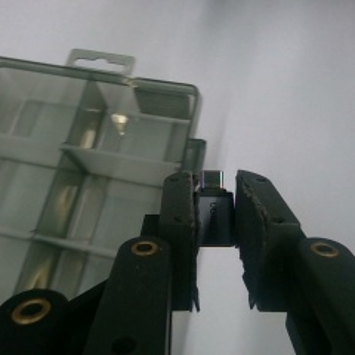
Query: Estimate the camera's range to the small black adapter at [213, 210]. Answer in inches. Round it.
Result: about 4 in
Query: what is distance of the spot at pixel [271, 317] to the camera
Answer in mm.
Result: about 175 mm
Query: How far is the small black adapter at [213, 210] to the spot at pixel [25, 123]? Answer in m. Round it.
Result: about 0.18 m
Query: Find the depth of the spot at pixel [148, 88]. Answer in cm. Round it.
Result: about 19 cm
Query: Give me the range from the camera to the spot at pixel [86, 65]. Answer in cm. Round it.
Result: about 21 cm
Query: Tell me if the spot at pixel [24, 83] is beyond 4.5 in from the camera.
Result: yes
